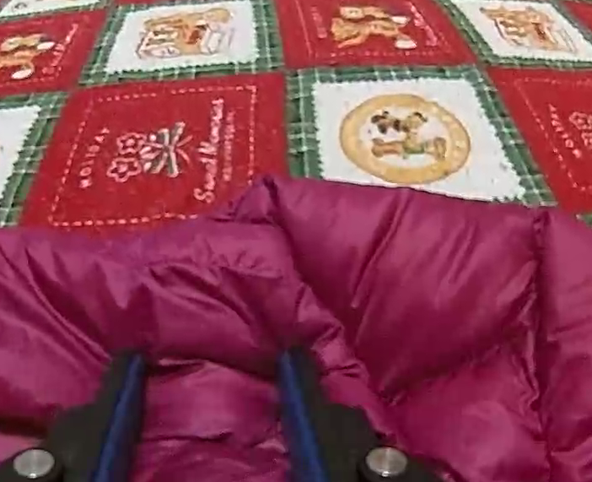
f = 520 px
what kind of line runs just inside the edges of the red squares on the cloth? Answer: a dashed, stitch-like white line
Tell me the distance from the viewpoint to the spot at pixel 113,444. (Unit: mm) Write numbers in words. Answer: seventy-nine millimetres
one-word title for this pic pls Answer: Bedding
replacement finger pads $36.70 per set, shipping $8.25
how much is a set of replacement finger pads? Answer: $36.70 per set
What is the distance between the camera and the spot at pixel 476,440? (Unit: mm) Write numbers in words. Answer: ninety-four millimetres
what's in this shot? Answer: A gripper's two dark jaws are over a shiny magenta quilted item lying on a holiday-themed patchwork-style cloth in red, white and green.
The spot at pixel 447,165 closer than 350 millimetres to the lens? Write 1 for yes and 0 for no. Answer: 1
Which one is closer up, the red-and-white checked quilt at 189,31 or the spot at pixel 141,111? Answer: the spot at pixel 141,111
